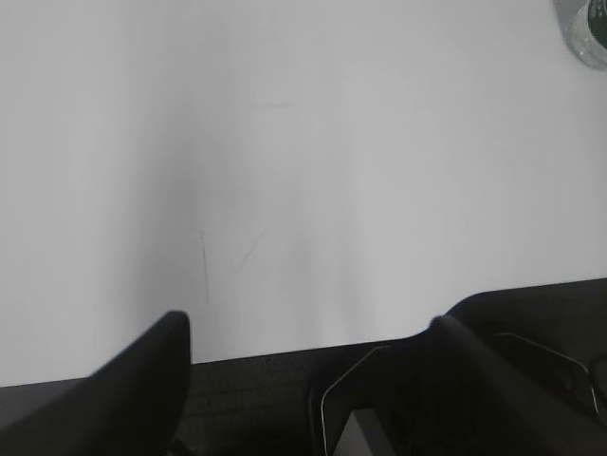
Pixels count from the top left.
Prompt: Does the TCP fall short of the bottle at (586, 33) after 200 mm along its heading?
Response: yes

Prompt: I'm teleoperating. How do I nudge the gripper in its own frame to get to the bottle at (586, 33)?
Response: right by 20.8 cm / up by 7.1 cm / forward by 27.7 cm

